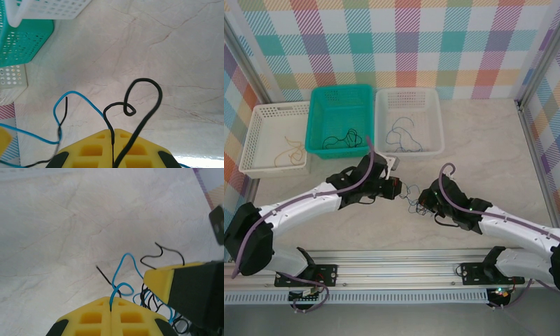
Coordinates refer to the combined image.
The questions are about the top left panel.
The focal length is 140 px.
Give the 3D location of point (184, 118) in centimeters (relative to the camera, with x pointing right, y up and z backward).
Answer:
(8.1, -3.7, -14.9)

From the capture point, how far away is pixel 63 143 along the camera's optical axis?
320 millimetres

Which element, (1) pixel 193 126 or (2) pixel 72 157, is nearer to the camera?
(2) pixel 72 157

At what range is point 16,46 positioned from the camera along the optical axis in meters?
0.312

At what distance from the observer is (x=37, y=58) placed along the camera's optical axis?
15.90 inches

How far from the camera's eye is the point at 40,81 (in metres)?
0.398

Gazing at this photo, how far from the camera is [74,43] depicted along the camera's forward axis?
0.280 meters

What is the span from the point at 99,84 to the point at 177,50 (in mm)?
131

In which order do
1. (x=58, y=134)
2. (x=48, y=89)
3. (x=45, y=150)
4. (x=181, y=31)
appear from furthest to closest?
(x=45, y=150) → (x=48, y=89) → (x=58, y=134) → (x=181, y=31)

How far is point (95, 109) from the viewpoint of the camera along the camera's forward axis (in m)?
0.241

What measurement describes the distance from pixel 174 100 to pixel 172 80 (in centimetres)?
2.4

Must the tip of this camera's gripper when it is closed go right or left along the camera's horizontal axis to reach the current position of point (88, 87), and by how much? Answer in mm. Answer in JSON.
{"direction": "left", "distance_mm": 41}

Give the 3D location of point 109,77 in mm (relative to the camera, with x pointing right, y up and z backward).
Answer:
(-2, 12, -220)

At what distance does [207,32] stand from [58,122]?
329 millimetres

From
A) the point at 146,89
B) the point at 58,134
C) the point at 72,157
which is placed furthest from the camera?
the point at 58,134

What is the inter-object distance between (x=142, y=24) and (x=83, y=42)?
12.4 centimetres

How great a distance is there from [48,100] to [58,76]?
0.084m

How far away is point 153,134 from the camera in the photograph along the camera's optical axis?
17.4 cm

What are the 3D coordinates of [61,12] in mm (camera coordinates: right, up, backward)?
(-83, 121, -228)

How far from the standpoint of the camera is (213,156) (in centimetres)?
13.3

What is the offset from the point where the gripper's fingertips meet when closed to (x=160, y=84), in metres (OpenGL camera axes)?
(0.059, 0.035, -0.073)

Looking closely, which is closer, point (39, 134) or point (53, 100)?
point (53, 100)

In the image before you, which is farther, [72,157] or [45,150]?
[45,150]

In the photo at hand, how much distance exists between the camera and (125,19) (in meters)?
0.197

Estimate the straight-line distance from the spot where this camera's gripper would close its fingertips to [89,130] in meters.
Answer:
0.175

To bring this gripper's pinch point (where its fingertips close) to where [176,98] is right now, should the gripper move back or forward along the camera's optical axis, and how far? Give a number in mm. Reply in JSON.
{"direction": "forward", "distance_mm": 61}

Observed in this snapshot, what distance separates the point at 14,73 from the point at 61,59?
235 millimetres
